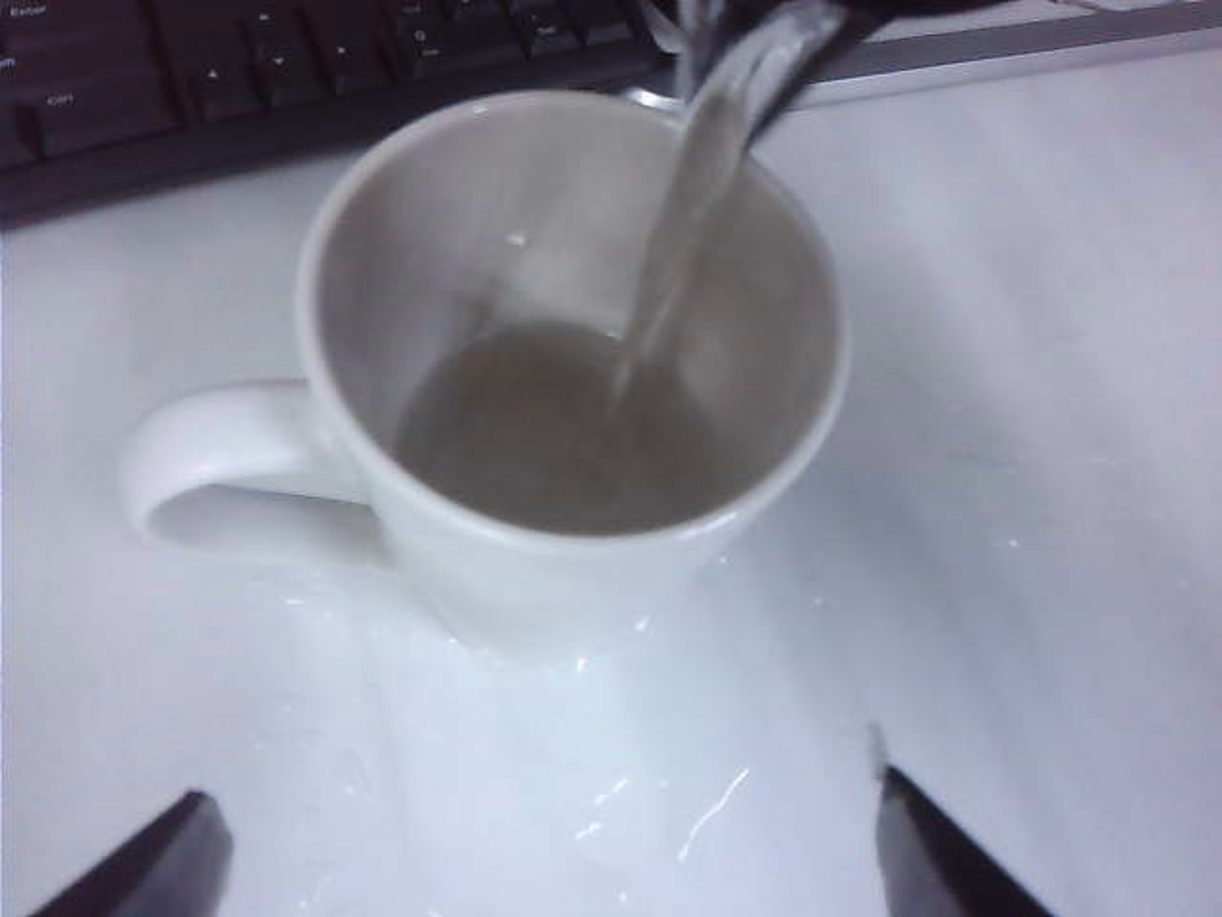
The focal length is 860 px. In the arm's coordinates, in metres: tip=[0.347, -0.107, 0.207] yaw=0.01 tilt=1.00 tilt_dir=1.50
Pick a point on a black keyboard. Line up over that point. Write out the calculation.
Black keyboard: at (125, 94)
Going straight down, the gripper lands at: (515, 871)
Offset right in the image ≈ -0.130 m
Offset up in the image ≈ 0.199 m
Image right, in the arm's axes = (cos(yaw), sin(yaw)) = (cos(0.01), sin(0.01)) = (1.000, 0.010)
Image up, in the arm's axes = (-sin(yaw), cos(yaw)) = (-0.010, 1.000)
Move = offset right × image right + offset up × image up = -0.130 × (1.000, 0.010) + 0.199 × (-0.010, 1.000) = (-0.132, 0.198) m
Target = tip + move = (0.347, -0.107) + (-0.132, 0.198) = (0.215, 0.091) m
Distance to move = √((-0.132)² + 0.198²) = 0.238 m
Already lined up (within 0.02 m)? 0.238 ≥ 0.02, so no
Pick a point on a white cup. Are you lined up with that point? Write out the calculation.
White cup: at (506, 209)
Going straight down, the gripper lands at: (515, 871)
Offset right in the image ≈ -0.013 m
Offset up in the image ≈ 0.108 m
Image right, in the arm's axes = (cos(yaw), sin(yaw)) = (cos(0.01), sin(0.01)) = (1.000, 0.010)
Image up, in the arm's axes = (-sin(yaw), cos(yaw)) = (-0.010, 1.000)
Move = offset right × image right + offset up × image up = -0.013 × (1.000, 0.010) + 0.108 × (-0.010, 1.000) = (-0.014, 0.108) m
Target = tip + move = (0.347, -0.107) + (-0.014, 0.108) = (0.333, 0.001) m
Distance to move = √((-0.014)² + 0.108²) = 0.109 m
Lined up (within 0.02 m)? 0.109 ≥ 0.02, so no
